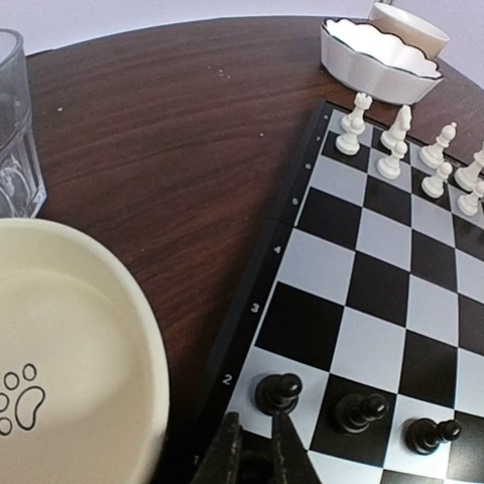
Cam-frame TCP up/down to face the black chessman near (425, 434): down
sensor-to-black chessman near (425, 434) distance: 4 in
